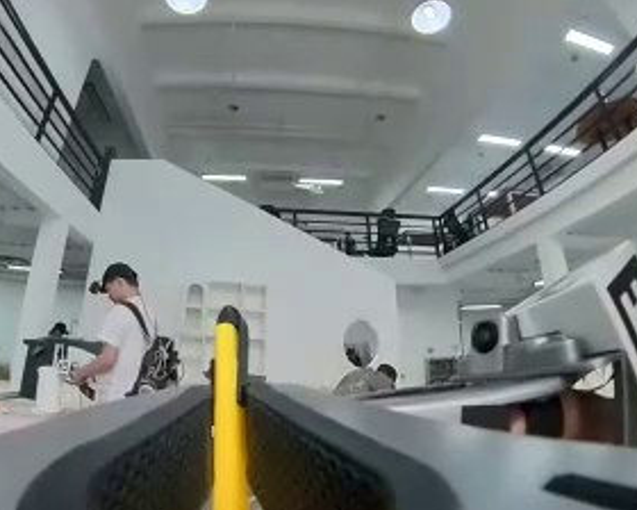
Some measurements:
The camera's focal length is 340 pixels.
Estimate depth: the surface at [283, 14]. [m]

4.332

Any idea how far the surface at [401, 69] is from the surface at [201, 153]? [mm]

4358

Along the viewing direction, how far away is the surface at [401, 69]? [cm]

553.2

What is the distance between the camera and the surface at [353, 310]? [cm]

428.6

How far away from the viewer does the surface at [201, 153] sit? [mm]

6917

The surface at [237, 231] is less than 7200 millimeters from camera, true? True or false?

true

